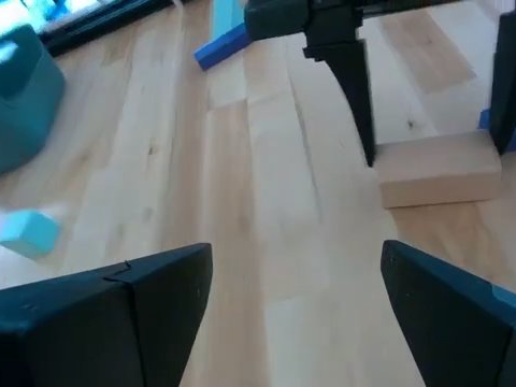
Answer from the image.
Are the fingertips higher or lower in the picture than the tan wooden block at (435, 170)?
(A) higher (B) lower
(B)
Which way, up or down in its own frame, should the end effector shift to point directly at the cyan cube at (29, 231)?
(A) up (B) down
(B)
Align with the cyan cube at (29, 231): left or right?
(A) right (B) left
(B)
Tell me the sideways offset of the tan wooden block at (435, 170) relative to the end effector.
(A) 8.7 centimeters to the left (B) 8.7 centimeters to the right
(B)
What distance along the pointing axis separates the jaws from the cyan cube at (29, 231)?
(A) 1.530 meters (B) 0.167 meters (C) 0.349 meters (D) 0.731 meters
(B)
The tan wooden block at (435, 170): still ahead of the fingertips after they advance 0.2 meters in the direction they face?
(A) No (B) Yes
(A)
